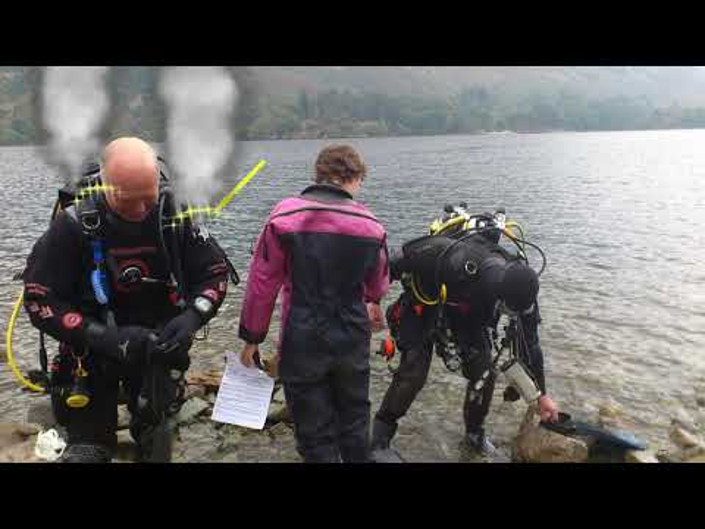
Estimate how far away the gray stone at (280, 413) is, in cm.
671.1
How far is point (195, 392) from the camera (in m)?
7.523
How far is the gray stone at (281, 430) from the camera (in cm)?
650.8
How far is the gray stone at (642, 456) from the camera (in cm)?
564.3
